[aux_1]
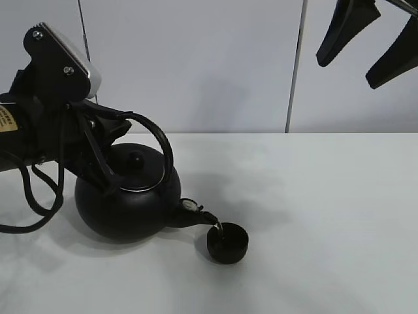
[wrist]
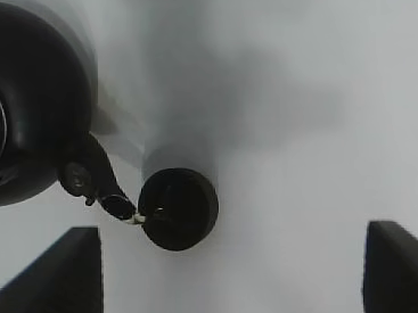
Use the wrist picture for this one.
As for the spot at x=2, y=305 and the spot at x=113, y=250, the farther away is the spot at x=113, y=250.
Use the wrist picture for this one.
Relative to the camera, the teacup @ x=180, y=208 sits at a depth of 0.369 meters.
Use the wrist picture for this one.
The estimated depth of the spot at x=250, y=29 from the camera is 0.368 meters.
